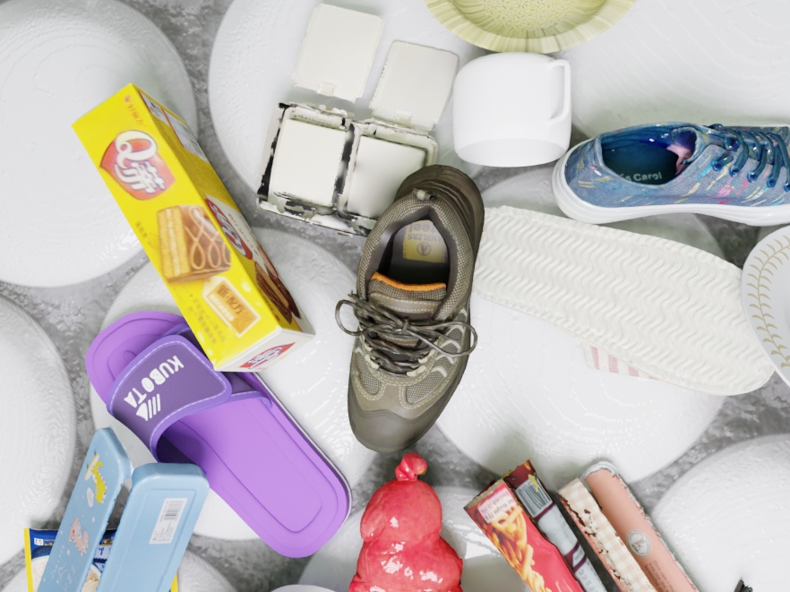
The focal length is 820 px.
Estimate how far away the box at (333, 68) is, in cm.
69.2
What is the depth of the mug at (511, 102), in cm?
64.5
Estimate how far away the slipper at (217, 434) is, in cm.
67.1
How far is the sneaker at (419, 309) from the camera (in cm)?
61.4
